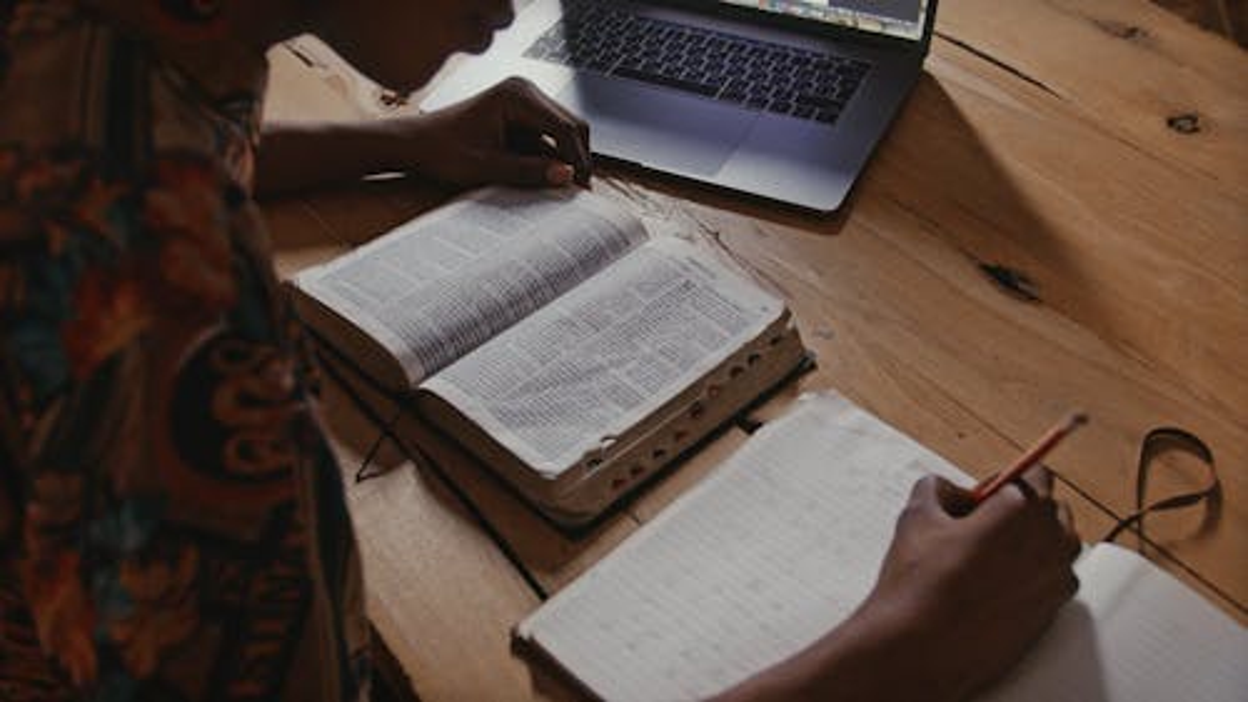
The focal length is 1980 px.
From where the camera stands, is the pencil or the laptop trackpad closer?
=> The pencil is the nearer one.
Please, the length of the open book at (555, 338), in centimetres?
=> Roughly 31cm.
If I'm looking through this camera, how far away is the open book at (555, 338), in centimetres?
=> 122cm, roughly.
